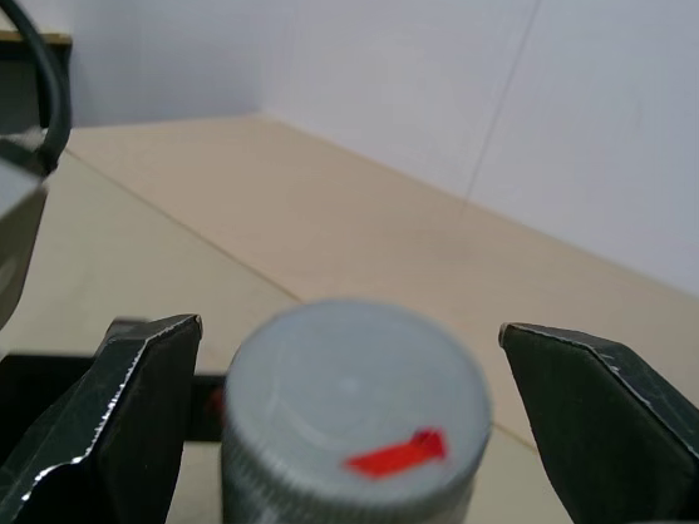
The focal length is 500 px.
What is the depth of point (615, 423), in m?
0.068
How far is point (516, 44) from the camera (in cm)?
61.6
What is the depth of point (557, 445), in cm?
8.1
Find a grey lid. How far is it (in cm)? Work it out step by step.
Pixel: (336, 381)
Opposite edges: (226, 395), (490, 416)
Size in the image = √((490 - 226)² + (416 - 395)²) = 265 px
Real size ≈ 4.6 cm
Depth = focal length · real size / size in the image = 500 · 4.6 / 265 = 8.7 cm
